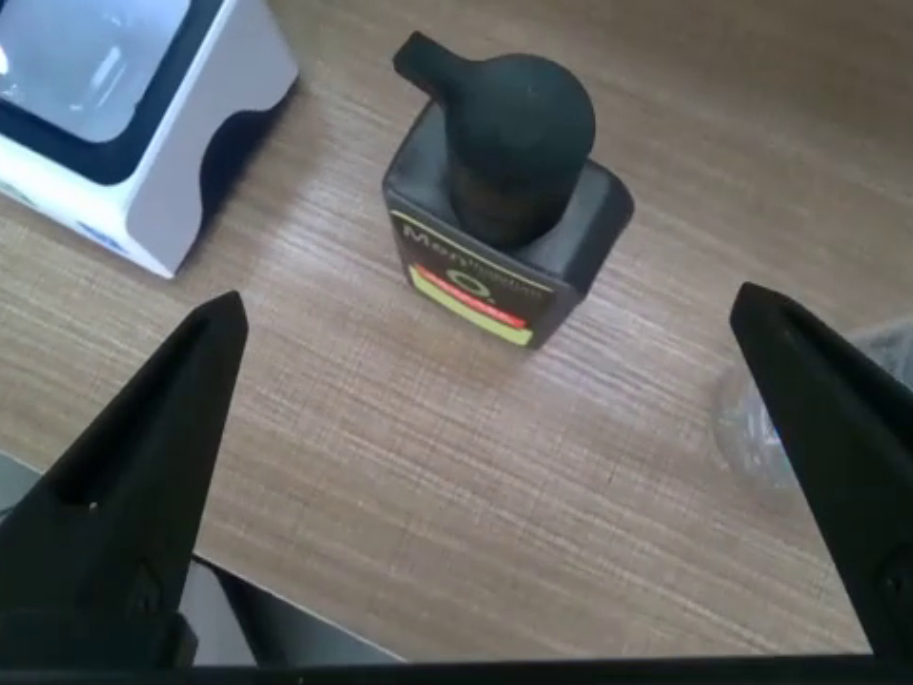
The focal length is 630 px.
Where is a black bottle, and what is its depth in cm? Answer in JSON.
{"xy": [508, 210], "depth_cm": 13.9}
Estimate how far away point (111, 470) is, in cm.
8.3
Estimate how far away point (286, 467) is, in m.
0.251
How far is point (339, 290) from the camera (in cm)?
26.1
